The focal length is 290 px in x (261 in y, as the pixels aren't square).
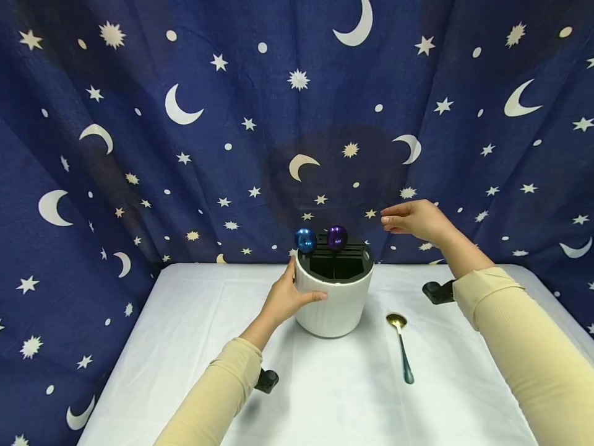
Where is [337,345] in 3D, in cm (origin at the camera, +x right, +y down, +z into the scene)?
(8.4, 28.5, 61.5)

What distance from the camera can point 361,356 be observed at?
0.596 metres

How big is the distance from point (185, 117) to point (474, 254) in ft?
1.604

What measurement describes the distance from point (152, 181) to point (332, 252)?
42.0 cm

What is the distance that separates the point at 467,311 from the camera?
0.361 meters

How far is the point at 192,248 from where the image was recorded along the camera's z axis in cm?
77.1

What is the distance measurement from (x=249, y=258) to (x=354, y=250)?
32.8 cm

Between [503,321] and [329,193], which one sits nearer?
[503,321]

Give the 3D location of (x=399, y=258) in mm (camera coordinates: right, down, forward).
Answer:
(271, 105, 778)

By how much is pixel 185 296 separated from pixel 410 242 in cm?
57.7

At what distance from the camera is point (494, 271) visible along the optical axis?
0.351 metres

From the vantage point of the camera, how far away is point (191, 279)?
76.1 centimetres

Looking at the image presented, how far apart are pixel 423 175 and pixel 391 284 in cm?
32.6

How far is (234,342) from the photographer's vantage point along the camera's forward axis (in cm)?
42.5

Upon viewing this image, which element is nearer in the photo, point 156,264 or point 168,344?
point 168,344

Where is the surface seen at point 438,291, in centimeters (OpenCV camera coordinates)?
(19.8, 10.7, 41.6)

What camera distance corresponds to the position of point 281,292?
0.501 m

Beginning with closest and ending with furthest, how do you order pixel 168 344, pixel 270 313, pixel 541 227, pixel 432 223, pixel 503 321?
pixel 503 321, pixel 432 223, pixel 270 313, pixel 168 344, pixel 541 227

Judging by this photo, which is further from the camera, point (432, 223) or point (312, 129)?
point (312, 129)

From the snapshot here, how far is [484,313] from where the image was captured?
334mm

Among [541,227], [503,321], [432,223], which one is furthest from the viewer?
[541,227]

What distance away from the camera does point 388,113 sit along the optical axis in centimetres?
51.9

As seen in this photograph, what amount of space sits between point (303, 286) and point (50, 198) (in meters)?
0.439
